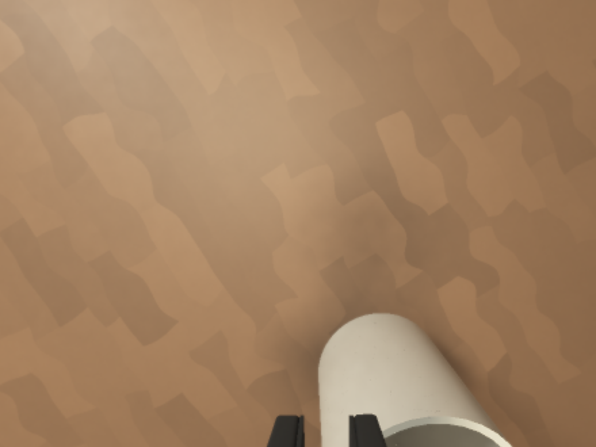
What's nearer the camera in this picture, the mug at pixel <402, 397> or point <29, 174>?
The mug at pixel <402, 397>
What is the true 3D distance from the mug at pixel <402, 397> to point <211, 440>, in centimetres?
16.6 cm
Quick one: depth of point <430, 68>, in centimetres?
22.9 cm
Please compute the straight-line distance between point <430, 68> and point <298, 340>. In centimetres, please.
19.1 cm
Depth estimate for point <222, 83>, please. In centimetres, please.
23.4 cm
